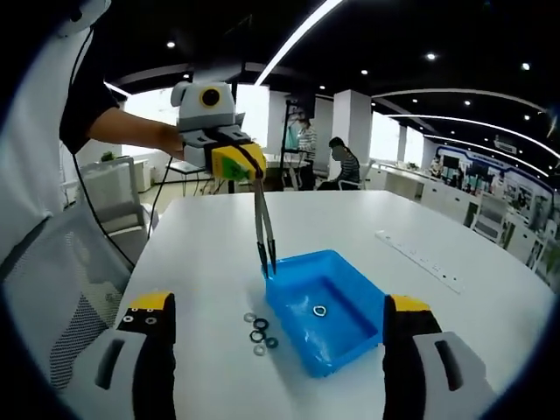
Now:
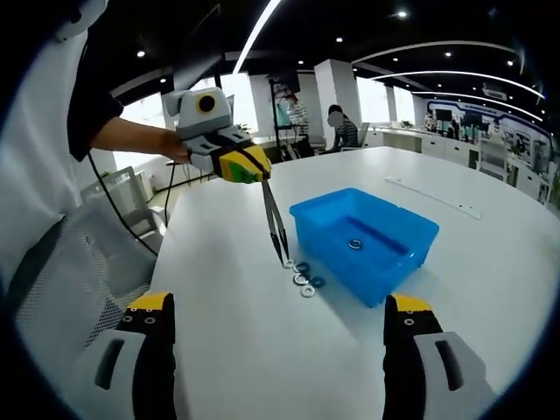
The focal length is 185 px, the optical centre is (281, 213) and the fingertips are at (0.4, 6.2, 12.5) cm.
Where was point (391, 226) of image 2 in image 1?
[362, 299]
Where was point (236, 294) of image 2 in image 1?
[195, 332]
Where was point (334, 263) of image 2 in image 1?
[292, 328]
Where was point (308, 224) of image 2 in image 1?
[278, 283]
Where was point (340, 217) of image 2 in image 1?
[315, 277]
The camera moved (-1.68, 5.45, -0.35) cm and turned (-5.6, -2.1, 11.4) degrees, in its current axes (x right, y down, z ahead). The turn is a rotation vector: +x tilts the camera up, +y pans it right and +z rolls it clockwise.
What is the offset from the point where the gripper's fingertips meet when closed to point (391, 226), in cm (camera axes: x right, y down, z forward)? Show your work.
In image 1: (362, 299)
Lens distortion: too large to triangulate
Estimated depth ≈ 22.7 cm
Right of the camera ≈ 15.5 cm
Down from the camera ≈ 1.8 cm
Offset = (right, down, depth) - fingertips = (15.5, 1.8, 22.7) - (0.4, 6.2, 12.5) = (15.1, -4.4, 10.2) cm
If I closed now, would that point be between the fingertips? no
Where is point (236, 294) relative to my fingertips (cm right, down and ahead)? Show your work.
In image 1: (195, 332)
Lens distortion: too large to triangulate
Estimated depth ≈ 19.2 cm
Right of the camera ≈ -5.1 cm
Down from the camera ≈ 9.2 cm
Offset = (right, down, depth) - fingertips = (-5.1, 9.2, 19.2) - (0.4, 6.2, 12.5) = (-5.5, 3.0, 6.7) cm
If I closed now, would that point be between the fingertips? no
